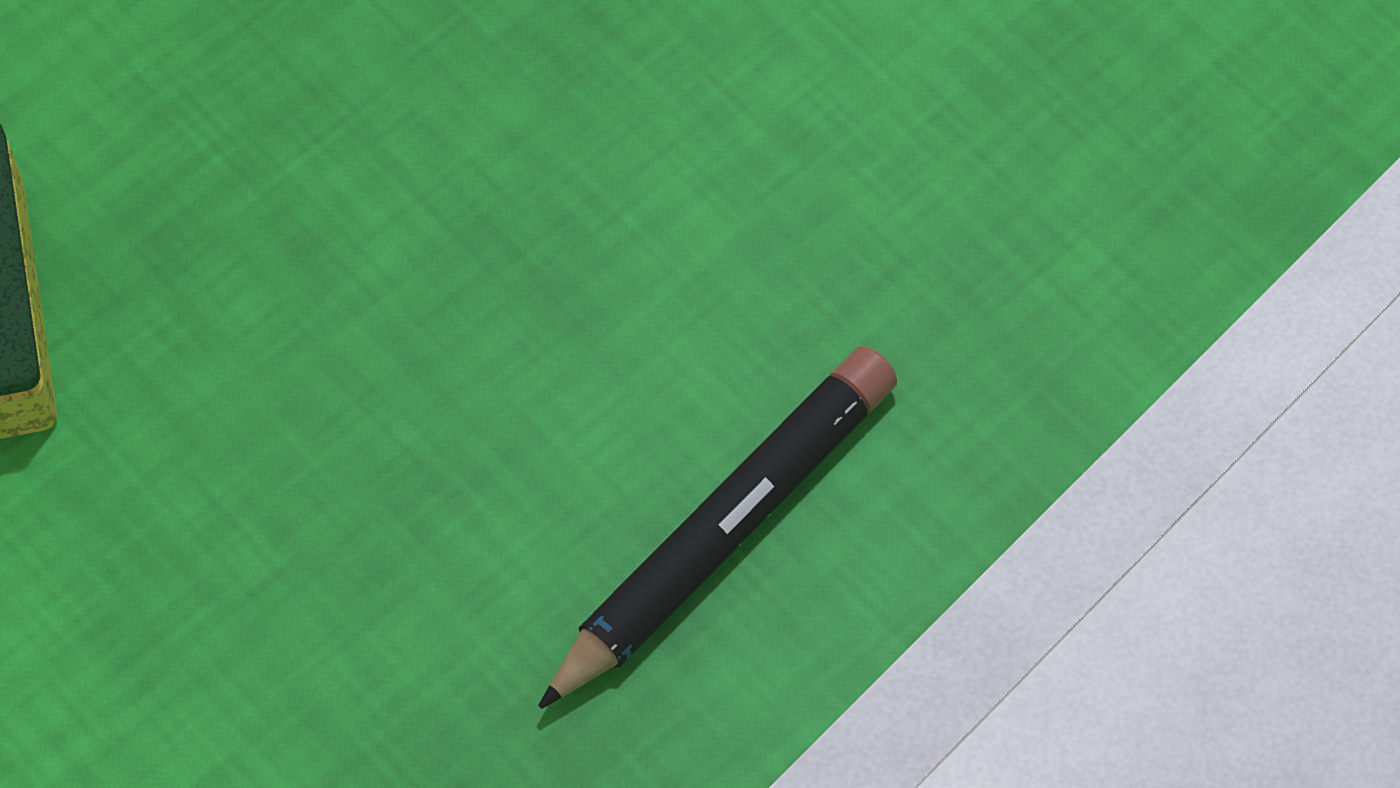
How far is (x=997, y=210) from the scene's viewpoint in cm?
74.2

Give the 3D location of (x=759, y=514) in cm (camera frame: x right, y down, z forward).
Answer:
(1.3, 2.6, 70.0)

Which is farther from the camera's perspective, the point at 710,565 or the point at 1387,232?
the point at 710,565

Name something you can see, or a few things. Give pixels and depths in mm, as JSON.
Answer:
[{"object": "marker", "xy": [724, 520], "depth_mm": 696}]

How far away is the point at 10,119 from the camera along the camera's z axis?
0.754 metres

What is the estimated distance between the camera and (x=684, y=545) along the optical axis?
69.3 centimetres

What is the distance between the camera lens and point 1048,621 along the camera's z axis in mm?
370

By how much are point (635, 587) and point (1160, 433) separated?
319mm

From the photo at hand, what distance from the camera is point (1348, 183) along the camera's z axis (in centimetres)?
74.5

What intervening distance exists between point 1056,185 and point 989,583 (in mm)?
383

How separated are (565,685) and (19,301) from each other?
145 mm

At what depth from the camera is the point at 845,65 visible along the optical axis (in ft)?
2.490

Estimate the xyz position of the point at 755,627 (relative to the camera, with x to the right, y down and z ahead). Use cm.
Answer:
(1.2, 5.0, 69.8)

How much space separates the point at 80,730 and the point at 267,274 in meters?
0.114

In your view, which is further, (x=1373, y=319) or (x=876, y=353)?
(x=876, y=353)

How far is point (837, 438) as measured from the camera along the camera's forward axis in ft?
2.324

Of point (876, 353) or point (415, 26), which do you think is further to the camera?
point (415, 26)

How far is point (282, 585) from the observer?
0.703 metres
